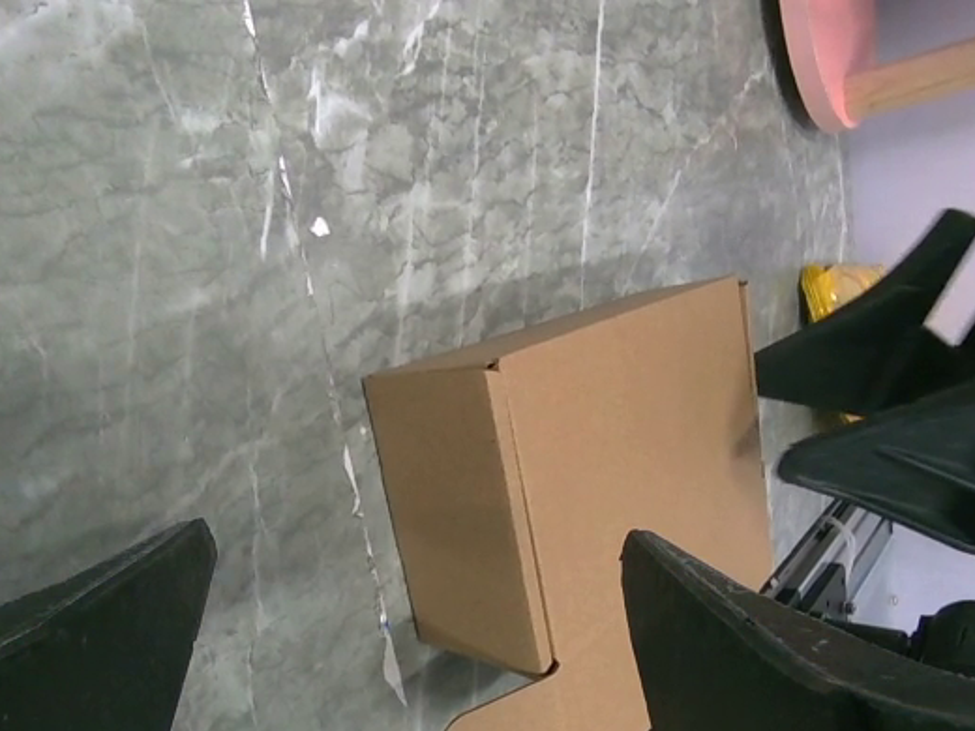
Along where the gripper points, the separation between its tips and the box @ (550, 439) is 56 millimeters.
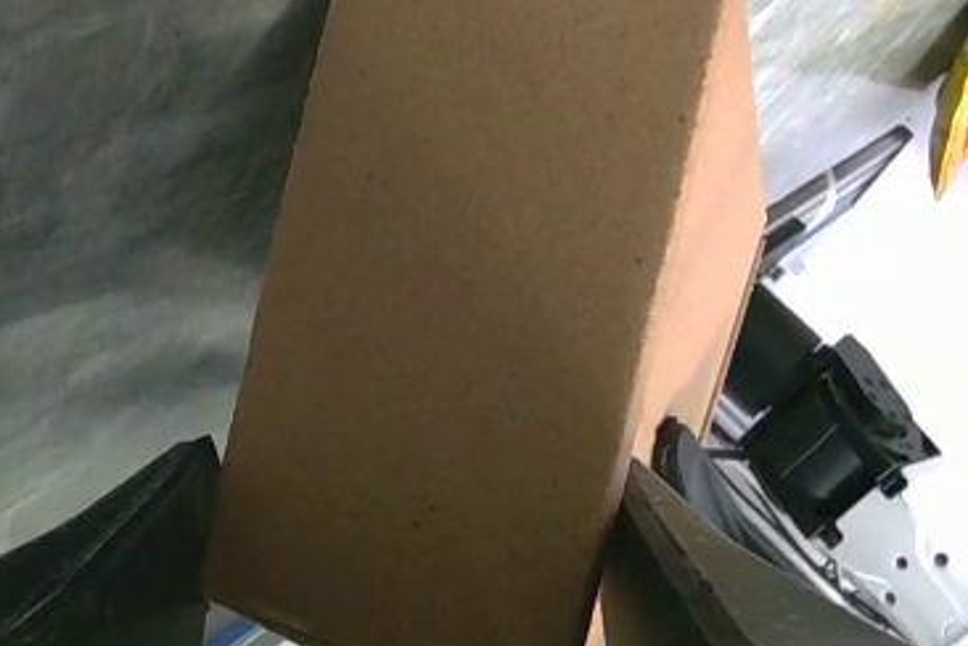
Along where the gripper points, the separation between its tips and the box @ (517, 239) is 10 millimeters.
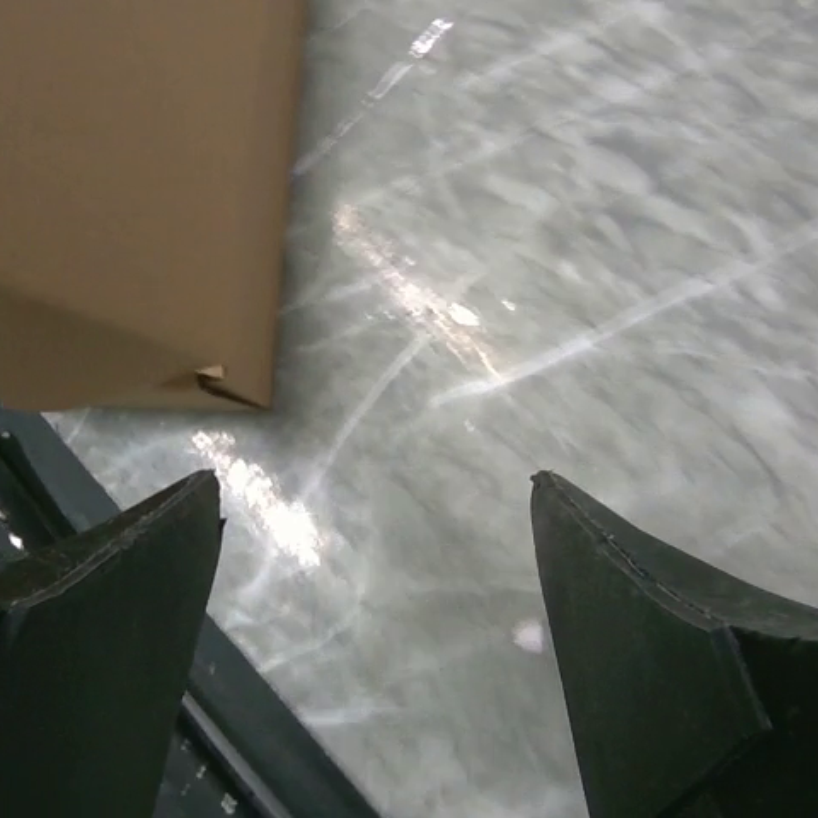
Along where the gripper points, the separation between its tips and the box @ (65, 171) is 50 millimeters.
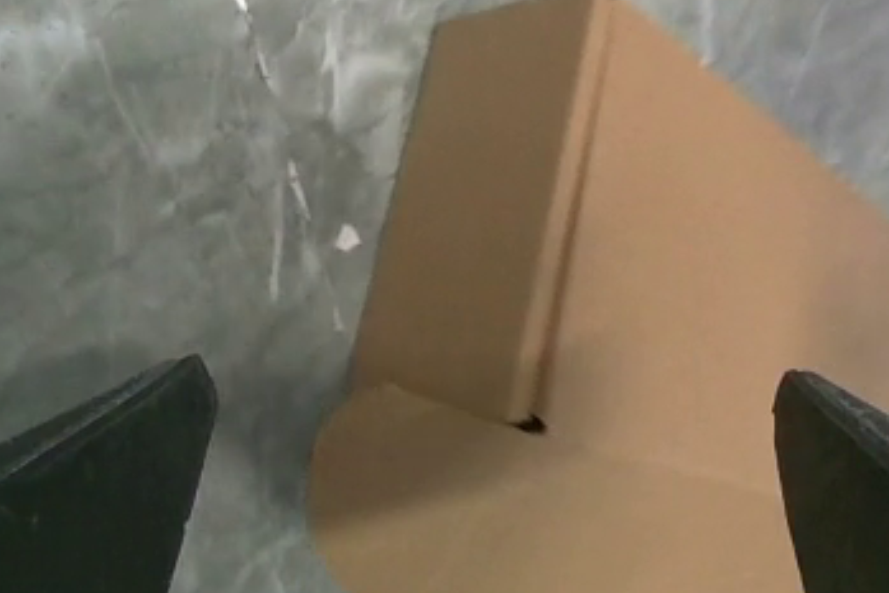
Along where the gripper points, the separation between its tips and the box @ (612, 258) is 50 millimeters.
